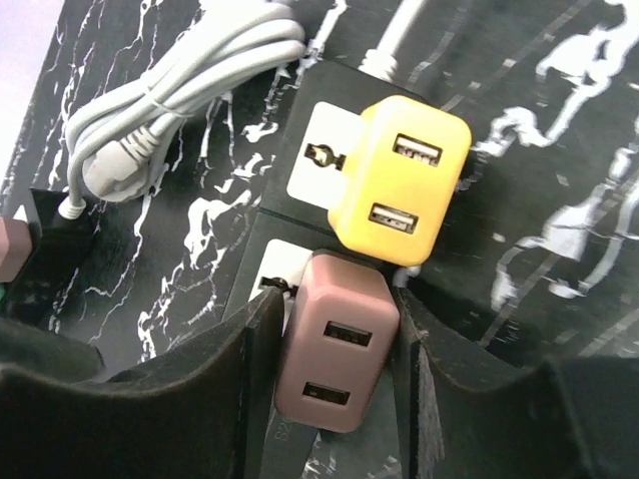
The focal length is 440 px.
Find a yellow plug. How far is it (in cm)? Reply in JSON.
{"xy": [405, 160], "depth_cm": 11.9}
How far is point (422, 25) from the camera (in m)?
0.18
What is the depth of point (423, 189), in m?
0.12
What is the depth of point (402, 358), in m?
0.12
